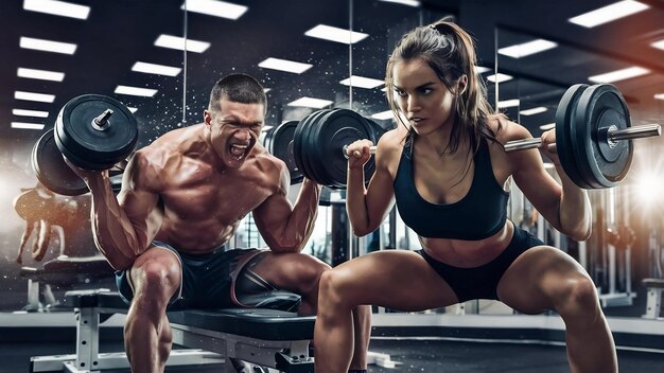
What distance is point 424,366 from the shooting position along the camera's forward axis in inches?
139

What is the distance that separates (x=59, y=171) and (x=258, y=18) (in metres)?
2.42

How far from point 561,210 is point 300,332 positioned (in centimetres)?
76

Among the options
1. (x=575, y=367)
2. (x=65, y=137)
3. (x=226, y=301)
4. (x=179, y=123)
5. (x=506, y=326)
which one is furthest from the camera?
(x=506, y=326)

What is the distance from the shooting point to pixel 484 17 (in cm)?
471

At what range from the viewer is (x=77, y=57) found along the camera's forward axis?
422 cm

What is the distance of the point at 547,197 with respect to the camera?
1508 mm

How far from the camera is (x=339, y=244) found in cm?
497

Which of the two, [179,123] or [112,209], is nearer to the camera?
[112,209]

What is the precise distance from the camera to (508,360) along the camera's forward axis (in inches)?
150

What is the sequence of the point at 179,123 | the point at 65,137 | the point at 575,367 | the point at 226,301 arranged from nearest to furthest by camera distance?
the point at 575,367
the point at 65,137
the point at 226,301
the point at 179,123

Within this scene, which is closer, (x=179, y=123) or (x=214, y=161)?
(x=214, y=161)

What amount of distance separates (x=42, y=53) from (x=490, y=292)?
145 inches

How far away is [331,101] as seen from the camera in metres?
4.76

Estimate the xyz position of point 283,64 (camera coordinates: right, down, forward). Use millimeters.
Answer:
(-349, -885, 4516)

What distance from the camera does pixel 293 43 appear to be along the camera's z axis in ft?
14.9

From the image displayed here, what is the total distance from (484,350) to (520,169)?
3.07m

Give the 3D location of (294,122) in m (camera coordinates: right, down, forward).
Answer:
(-0.16, -0.27, 2.63)

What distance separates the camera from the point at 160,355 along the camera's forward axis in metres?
2.08

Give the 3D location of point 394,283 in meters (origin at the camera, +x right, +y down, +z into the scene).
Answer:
(0.15, 0.24, 1.53)

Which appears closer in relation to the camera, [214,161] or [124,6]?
[214,161]

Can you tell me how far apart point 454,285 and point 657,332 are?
378 cm

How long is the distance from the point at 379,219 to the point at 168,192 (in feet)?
2.61
